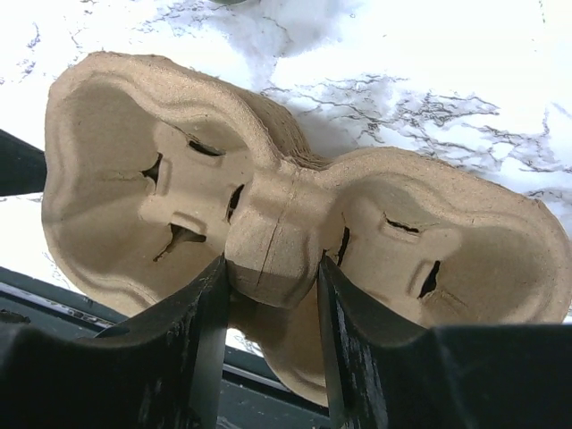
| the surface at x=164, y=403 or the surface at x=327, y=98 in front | the surface at x=164, y=403 |
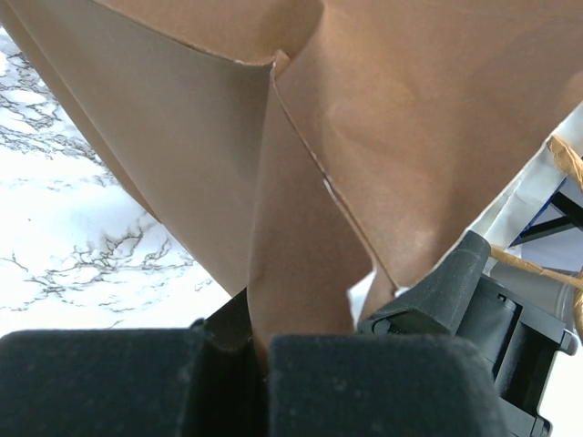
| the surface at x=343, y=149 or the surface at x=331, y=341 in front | the surface at x=331, y=341 |
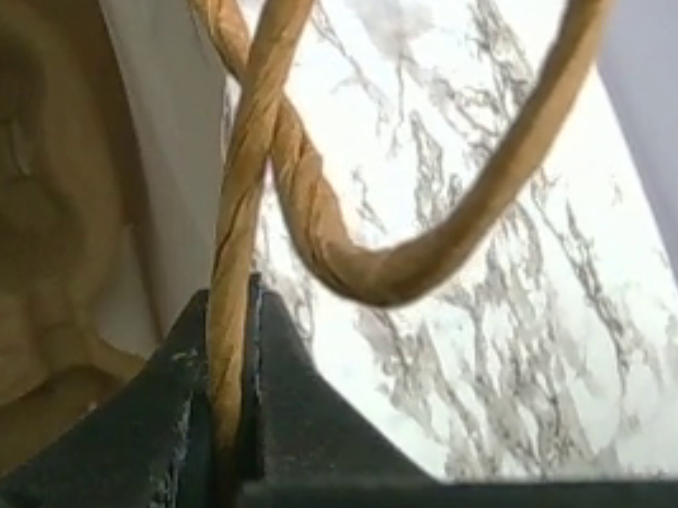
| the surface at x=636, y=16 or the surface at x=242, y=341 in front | the surface at x=242, y=341 |
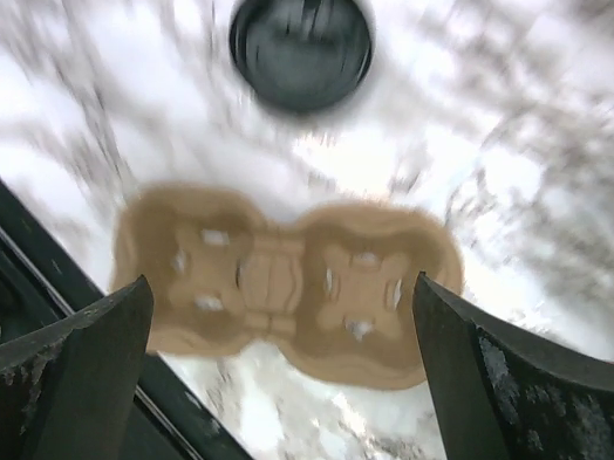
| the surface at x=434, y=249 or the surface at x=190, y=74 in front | the surface at x=434, y=249 |
